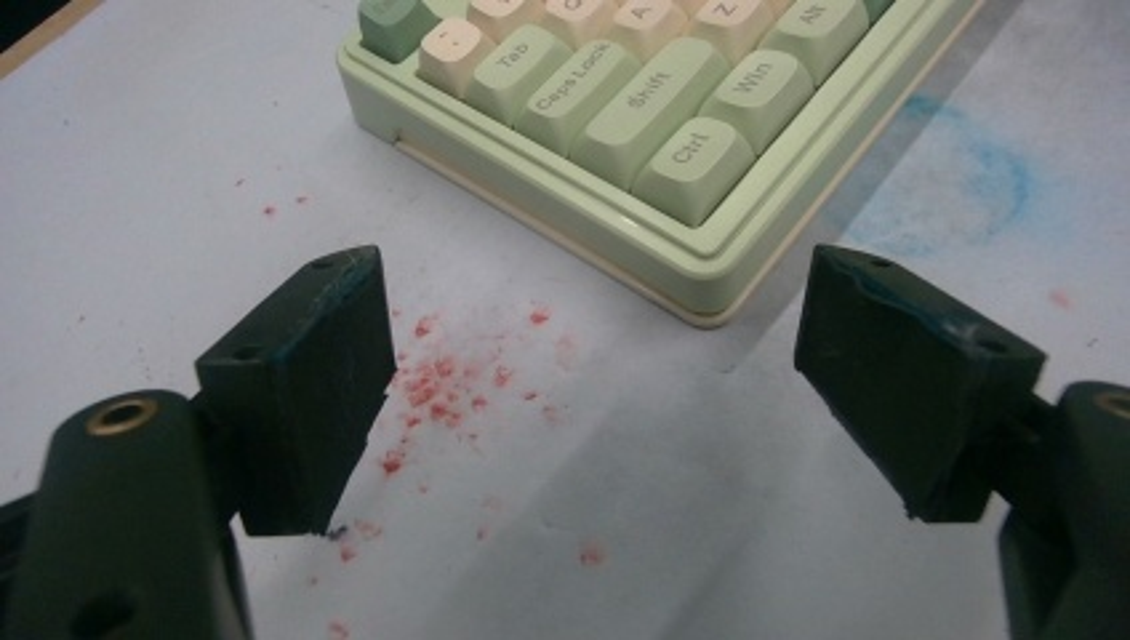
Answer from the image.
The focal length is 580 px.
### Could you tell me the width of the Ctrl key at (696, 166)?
2.2 cm or so.

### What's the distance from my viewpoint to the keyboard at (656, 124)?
12.9 cm.

